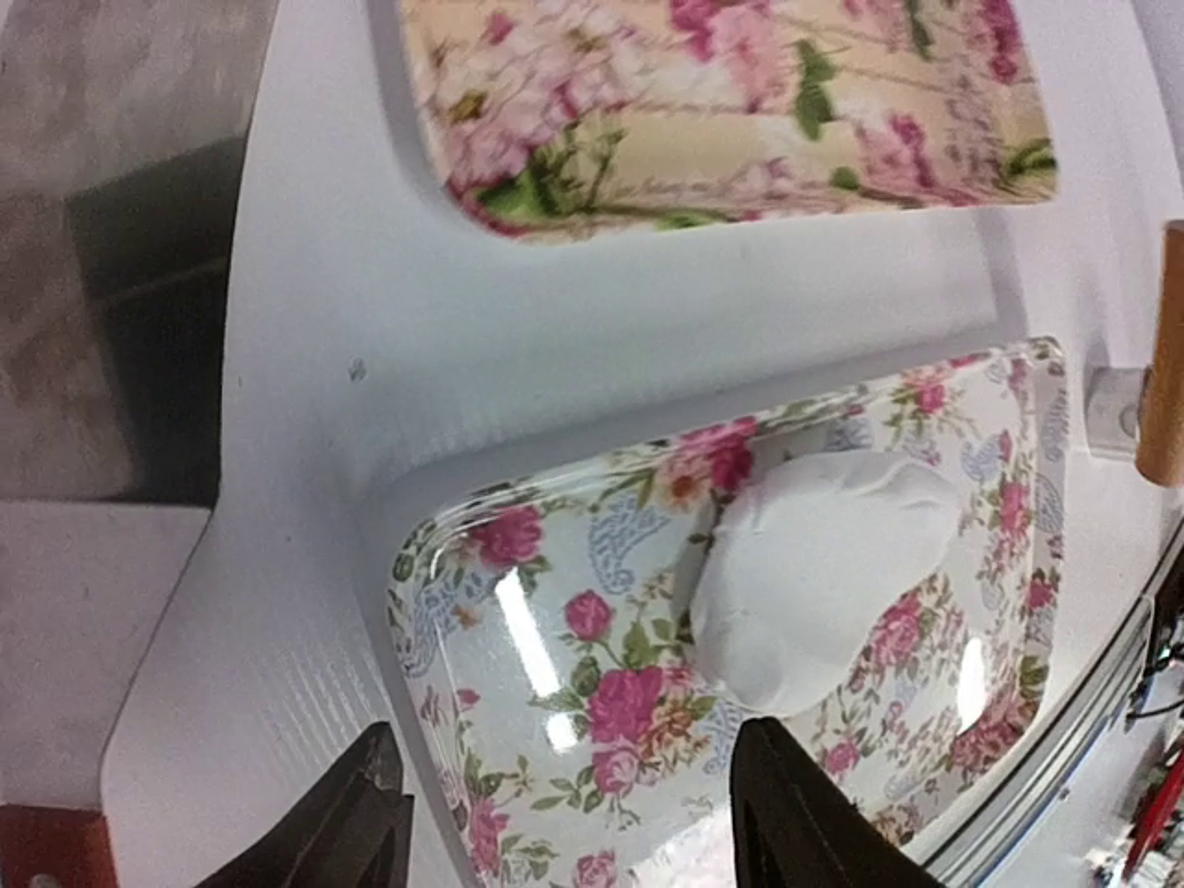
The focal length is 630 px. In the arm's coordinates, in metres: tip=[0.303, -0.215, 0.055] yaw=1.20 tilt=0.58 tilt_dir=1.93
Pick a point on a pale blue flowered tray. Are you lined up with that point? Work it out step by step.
Pale blue flowered tray: pixel (555, 629)
Going straight down, the gripper lands at: (473, 633)
Error right in the picture: about 0.021 m
Error up in the picture: about -0.002 m
Picture right, in the arm's axes = (cos(yaw), sin(yaw)) = (cos(1.20), sin(1.20)) = (0.362, 0.932)
Picture up, in the arm's axes = (-sin(yaw), cos(yaw)) = (-0.932, 0.362)
Move = error right * picture right + error up * picture up = 0.021 * (0.362, 0.932) + (-0.002) * (-0.932, 0.362) = (0.009, 0.019) m
Goal = tip + move = (0.303, -0.215) + (0.009, 0.019) = (0.312, -0.196) m
Length of the move = sqrt(0.009^2 + 0.019^2) = 0.021 m
Lined up (within 0.02 m)? 0.021 >= 0.02, so no
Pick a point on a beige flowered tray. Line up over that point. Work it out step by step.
Beige flowered tray: pixel (740, 93)
Going straight down, the gripper lands at: (473, 633)
Error right in the picture: about 0.077 m
Error up in the picture: about 0.146 m
Picture right, in the arm's axes = (cos(yaw), sin(yaw)) = (cos(1.20), sin(1.20)) = (0.362, 0.932)
Picture up, in the arm's axes = (-sin(yaw), cos(yaw)) = (-0.932, 0.362)
Move = error right * picture right + error up * picture up = 0.077 * (0.362, 0.932) + 0.146 * (-0.932, 0.362) = (-0.108, 0.125) m
Goal = tip + move = (0.303, -0.215) + (-0.108, 0.125) = (0.195, -0.090) m
Length of the move = sqrt((-0.108)^2 + 0.125^2) = 0.165 m
Lined up to begin with (within 0.02 m)? 0.165 >= 0.02, so no
